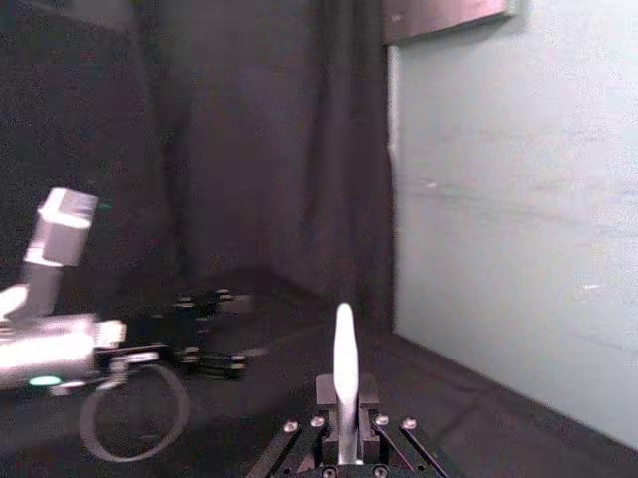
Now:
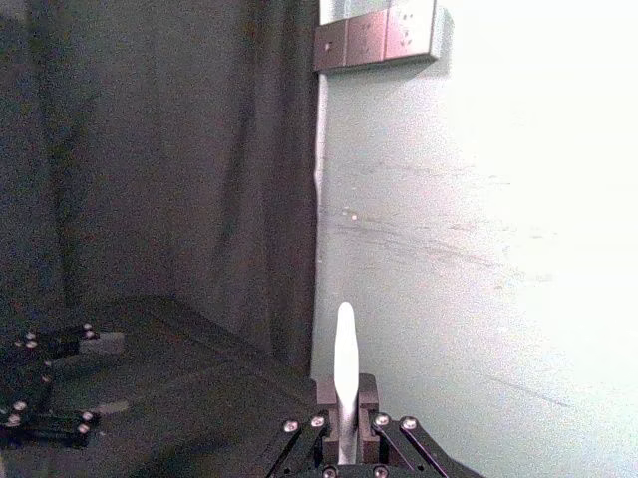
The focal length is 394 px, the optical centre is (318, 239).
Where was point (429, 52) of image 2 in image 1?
[505, 10]
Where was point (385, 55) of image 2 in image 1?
[458, 19]
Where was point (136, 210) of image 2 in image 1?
[232, 192]
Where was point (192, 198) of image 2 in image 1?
[279, 178]
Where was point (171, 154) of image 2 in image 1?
[259, 139]
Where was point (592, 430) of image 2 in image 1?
out of view
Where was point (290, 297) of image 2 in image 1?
[373, 263]
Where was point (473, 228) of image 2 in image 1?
[556, 187]
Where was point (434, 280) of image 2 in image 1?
[515, 241]
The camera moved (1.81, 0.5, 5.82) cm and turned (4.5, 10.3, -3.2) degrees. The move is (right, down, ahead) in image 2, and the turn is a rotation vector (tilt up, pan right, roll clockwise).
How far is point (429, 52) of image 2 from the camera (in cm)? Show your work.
Match in image 1: (505, 10)
Lens distortion: small
Corrected for the turn = (505, 10) rotated by (-4.5, -10.3, 3.2) degrees = (429, 71)
Shift in y = 71 − 52 = 19 px
Pixels from centre = 71 − 239 = -168 px
Depth = (focal length × move down − pixels from centre × move ahead) ÷ shift = (394 × 0.5 − (-168) × 5.82) ÷ 19 = (197 − (-977.76)) ÷ 19 = 1174.76 ÷ 19 = 61.8 cm
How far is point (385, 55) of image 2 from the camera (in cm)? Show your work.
Match in image 1: (458, 19)
Lens distortion: small
Corrected for the turn = (458, 19) rotated by (-4.5, -10.3, 3.2) degrees = (389, 72)
Shift in y = 72 − 55 = 17 px
Pixels from centre = 72 − 239 = -167 px
Depth = (focal length × move down − pixels from centre × move ahead) ÷ shift = (394 × 0.5 − (-167) × 5.82) ÷ 17 = (197 − (-971.94)) ÷ 17 = 1168.94 ÷ 17 = 68.8 cm
